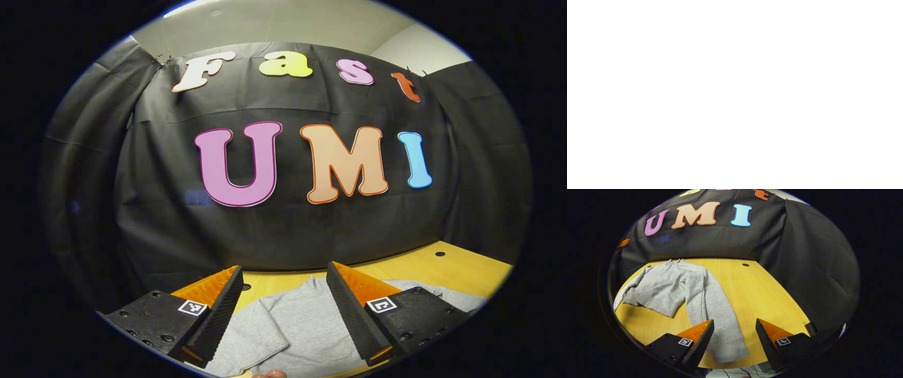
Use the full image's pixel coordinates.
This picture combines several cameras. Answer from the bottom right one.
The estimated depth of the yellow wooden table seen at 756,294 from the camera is 0.336 metres.
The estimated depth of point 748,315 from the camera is 0.244 metres.
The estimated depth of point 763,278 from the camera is 0.461 metres.
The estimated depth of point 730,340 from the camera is 0.162 metres.
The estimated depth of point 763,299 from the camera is 0.315 metres.
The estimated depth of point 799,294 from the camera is 0.572 metres.
